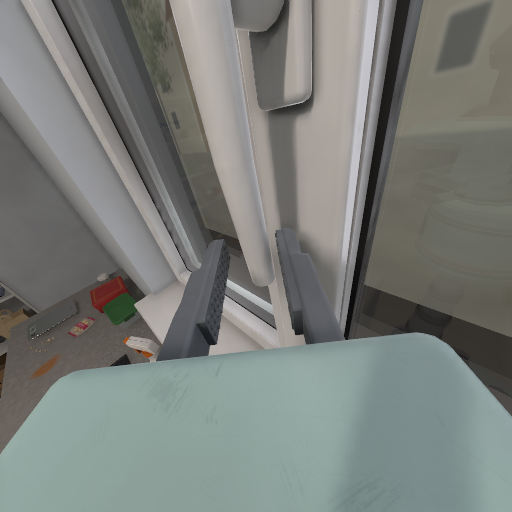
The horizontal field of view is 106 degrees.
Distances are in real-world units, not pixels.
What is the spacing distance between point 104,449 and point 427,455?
0.048 meters

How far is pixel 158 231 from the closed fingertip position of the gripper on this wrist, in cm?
46.7

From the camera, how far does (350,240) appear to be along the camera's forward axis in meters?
0.135

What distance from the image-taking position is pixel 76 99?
38.0cm

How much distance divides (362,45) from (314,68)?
0.018 m

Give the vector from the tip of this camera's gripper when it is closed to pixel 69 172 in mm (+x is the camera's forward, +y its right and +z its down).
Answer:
(268, -387, -159)

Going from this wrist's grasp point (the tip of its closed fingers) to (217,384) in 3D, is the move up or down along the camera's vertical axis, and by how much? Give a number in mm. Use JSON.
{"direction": "down", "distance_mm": 40}

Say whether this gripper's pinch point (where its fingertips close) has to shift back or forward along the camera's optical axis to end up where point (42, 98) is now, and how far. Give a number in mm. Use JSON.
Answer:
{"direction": "forward", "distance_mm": 216}

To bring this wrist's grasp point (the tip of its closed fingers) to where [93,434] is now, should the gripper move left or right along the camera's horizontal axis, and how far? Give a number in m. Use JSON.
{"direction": "left", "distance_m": 0.026}

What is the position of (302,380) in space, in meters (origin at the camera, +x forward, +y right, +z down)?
(0.035, 0.008, 0.023)

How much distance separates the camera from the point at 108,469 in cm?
3.0

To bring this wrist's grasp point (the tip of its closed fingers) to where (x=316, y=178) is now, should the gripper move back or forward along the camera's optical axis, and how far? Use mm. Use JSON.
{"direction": "back", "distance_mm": 28}

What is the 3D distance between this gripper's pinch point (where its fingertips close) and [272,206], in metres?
0.026

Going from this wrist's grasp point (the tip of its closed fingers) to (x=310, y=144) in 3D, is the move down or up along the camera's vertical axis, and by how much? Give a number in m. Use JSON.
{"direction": "up", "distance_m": 0.041}

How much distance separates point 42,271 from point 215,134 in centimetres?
235.8

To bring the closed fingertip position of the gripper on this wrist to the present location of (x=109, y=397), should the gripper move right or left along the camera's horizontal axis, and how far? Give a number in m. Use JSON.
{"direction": "left", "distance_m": 0.026}

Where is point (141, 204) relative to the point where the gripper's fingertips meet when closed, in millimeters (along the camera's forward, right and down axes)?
(337, -278, -110)

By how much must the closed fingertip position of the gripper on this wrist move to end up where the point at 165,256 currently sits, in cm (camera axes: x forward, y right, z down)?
(46.0, -27.7, 1.7)

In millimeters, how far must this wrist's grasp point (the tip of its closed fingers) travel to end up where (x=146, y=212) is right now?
453

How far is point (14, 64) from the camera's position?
320 mm
